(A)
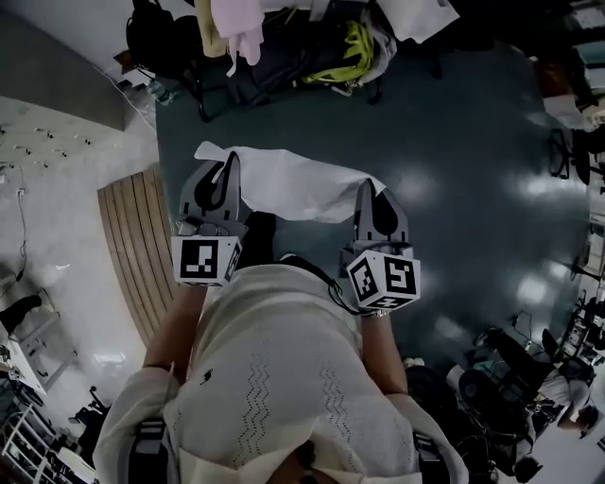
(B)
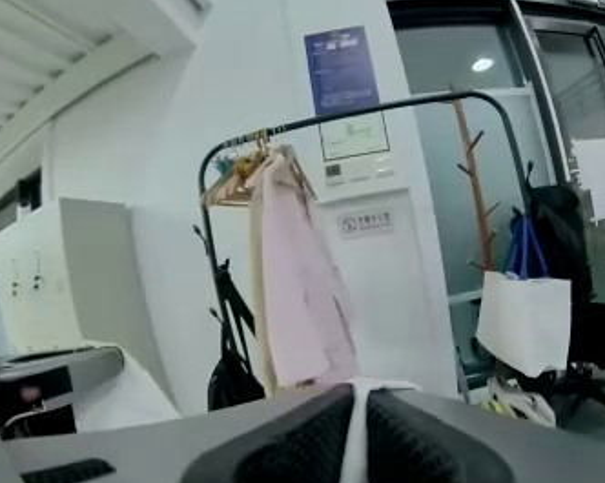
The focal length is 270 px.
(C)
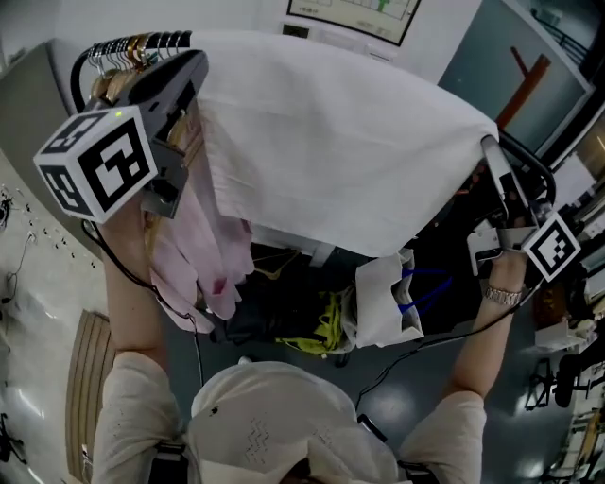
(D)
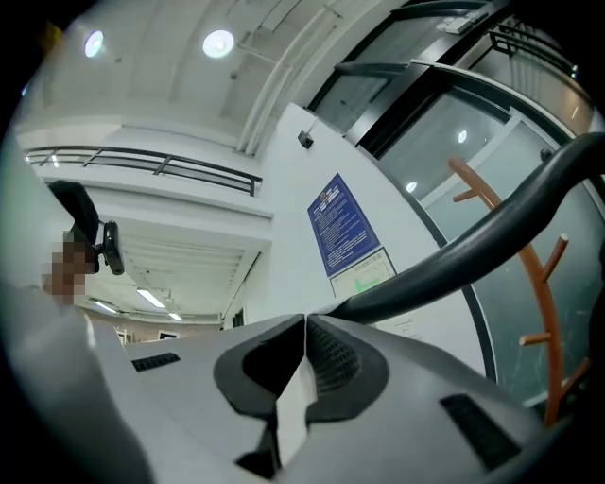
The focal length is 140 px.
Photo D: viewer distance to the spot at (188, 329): 12.9 ft
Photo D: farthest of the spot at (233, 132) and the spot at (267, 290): the spot at (233, 132)
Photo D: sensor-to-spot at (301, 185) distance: 3.3 ft
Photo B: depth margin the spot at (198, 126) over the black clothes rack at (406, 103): 2.0 ft
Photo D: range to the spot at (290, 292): 3.2 ft
